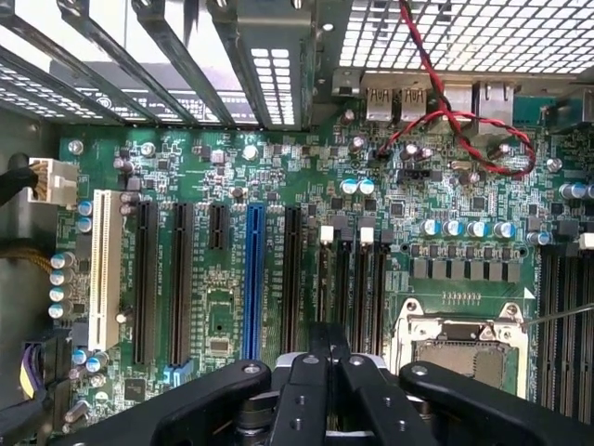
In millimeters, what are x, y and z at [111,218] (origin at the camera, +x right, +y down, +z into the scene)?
(-99, -4, 195)

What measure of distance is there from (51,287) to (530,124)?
28.8cm

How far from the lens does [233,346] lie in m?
0.21

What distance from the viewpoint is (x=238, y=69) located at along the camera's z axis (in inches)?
4.96

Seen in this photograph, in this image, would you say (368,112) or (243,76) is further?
(368,112)

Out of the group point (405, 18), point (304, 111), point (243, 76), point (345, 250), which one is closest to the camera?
point (405, 18)

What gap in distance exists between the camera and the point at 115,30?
0.349 ft

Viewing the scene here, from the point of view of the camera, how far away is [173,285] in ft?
0.65

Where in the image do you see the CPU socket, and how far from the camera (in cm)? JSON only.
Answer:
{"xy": [460, 339], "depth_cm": 20.4}

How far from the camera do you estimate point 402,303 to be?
205 mm

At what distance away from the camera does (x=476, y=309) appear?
0.670 feet

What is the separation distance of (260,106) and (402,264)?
114mm

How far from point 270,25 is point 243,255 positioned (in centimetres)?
13.1

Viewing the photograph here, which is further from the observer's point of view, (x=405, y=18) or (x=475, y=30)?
(x=475, y=30)

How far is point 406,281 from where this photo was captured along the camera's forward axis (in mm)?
205

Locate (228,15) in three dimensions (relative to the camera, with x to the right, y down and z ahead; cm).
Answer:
(-1.8, -5.7, 9.7)

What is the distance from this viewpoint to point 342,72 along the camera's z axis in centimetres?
17.3

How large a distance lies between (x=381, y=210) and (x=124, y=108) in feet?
0.47
